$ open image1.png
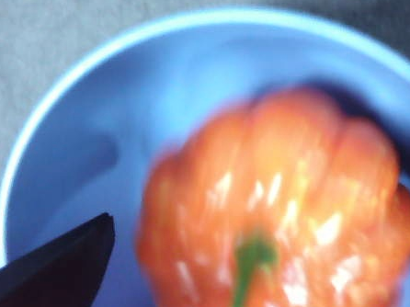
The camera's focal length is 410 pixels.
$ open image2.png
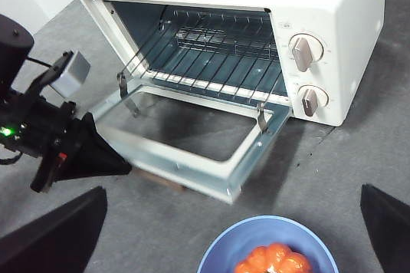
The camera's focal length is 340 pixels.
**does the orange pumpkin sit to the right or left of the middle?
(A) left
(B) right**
(B) right

